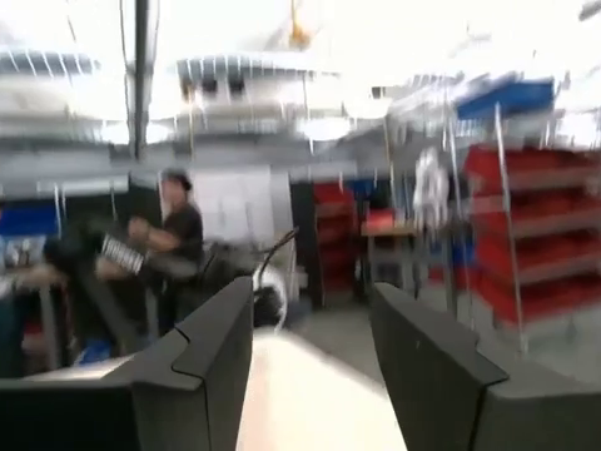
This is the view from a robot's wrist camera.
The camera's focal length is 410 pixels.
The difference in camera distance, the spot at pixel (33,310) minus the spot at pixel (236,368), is 2.5 metres.
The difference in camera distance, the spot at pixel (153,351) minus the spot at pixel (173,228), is -2.7 metres.
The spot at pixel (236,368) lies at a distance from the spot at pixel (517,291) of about 3.4 metres.
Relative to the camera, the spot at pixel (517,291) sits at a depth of 3.0 metres.
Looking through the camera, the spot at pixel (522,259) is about 3.0 metres away.
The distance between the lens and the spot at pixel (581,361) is 3.0 metres.
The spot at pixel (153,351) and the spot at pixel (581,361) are 3.6 metres apart.
